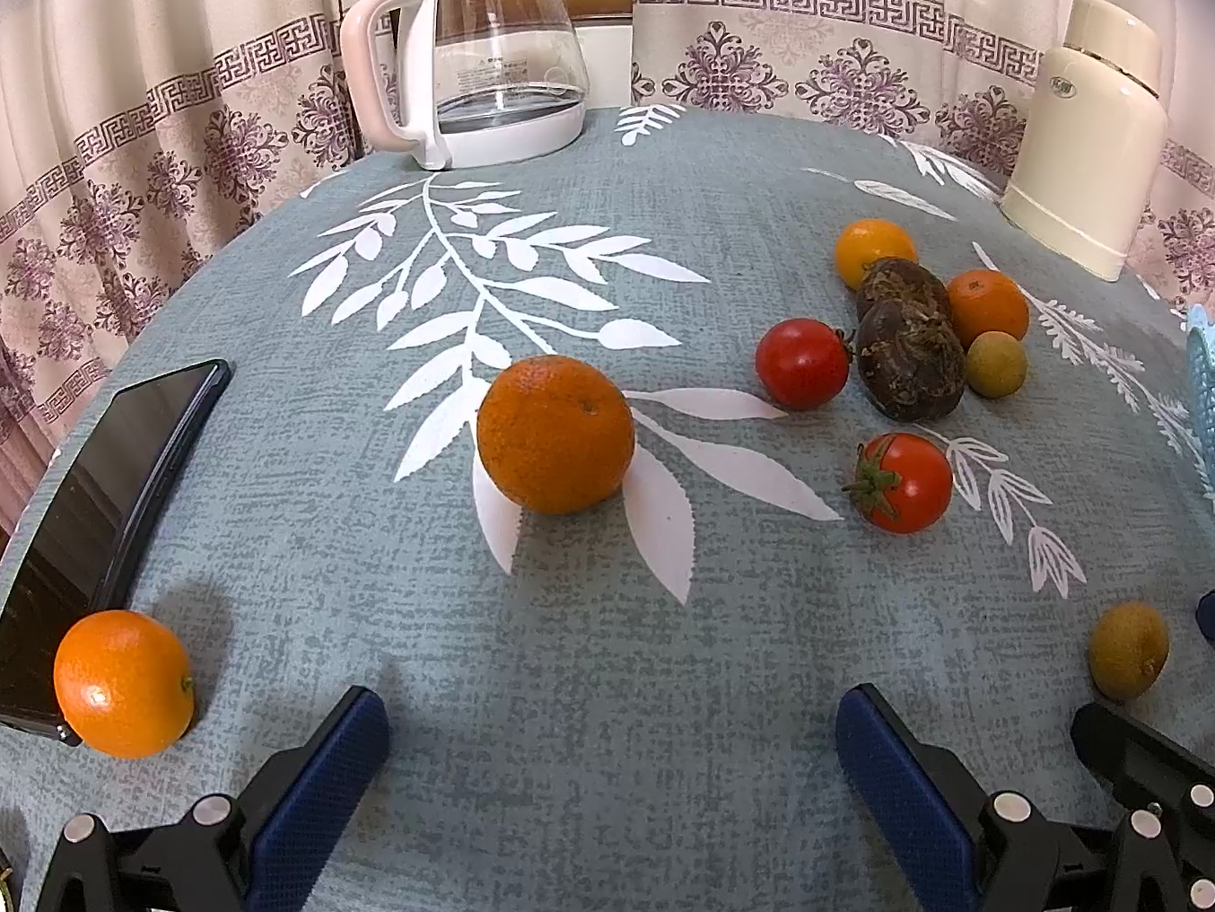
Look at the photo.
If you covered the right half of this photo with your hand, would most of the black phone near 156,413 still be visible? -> Yes
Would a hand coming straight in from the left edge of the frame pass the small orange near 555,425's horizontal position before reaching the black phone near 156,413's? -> No
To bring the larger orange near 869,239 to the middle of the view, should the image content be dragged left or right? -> Left
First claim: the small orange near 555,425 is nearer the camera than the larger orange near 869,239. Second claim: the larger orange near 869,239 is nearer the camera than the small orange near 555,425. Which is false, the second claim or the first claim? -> The second claim
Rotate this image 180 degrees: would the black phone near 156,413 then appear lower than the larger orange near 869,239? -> No
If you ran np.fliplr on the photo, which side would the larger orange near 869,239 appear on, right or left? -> Left
